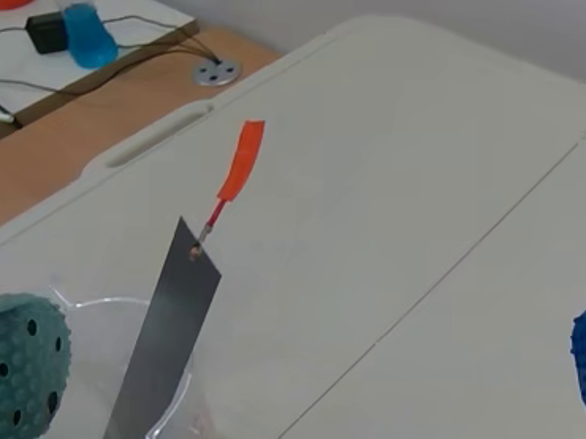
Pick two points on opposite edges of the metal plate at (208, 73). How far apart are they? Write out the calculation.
True size ~ 7.1 cm
Opposite edges: (194, 72), (239, 72)
Size in pixels = 239 - 194 = 45 px
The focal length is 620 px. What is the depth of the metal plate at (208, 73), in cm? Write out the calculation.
Depth = focal length * true size / size in pixels = 620 * 7.1 / 45 = 97.8 cm
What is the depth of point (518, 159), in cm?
47.7
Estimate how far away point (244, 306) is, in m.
0.40
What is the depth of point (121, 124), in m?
0.87
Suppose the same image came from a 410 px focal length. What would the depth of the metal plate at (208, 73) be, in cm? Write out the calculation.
Depth = focal length * true size / size in pixels = 410 * 7.1 / 45 = 64.7 cm
